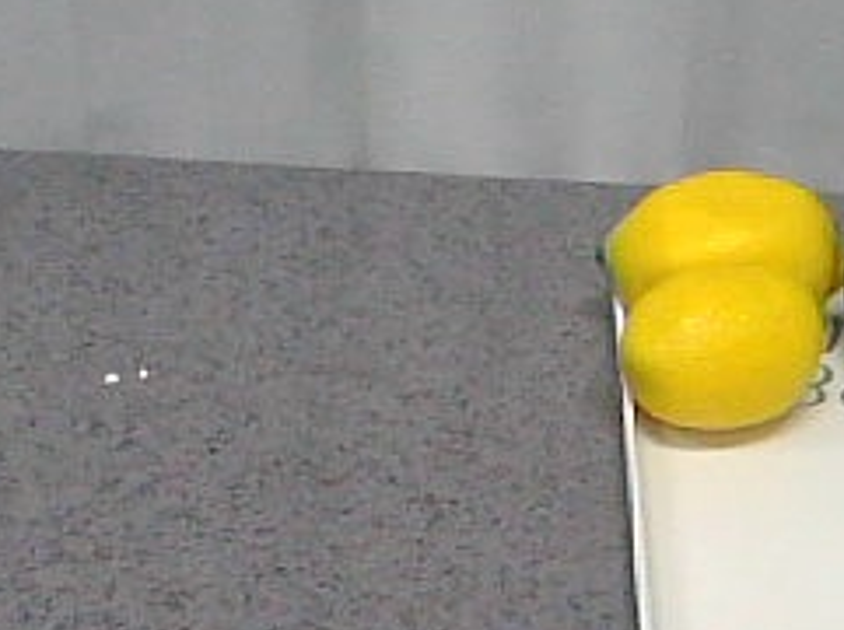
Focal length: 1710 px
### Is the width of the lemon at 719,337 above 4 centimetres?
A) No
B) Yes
B

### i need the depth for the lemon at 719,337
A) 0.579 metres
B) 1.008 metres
A

